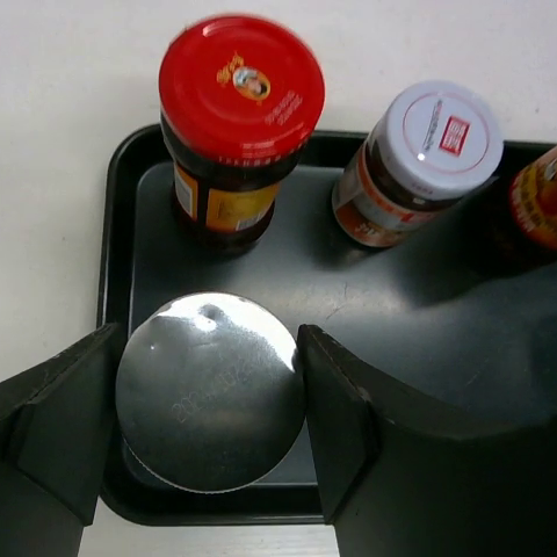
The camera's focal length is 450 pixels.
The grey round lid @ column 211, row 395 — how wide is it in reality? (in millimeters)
53 millimeters
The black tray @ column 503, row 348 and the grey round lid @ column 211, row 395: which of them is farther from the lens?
The black tray
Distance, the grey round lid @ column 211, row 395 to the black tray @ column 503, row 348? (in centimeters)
25.7 centimeters
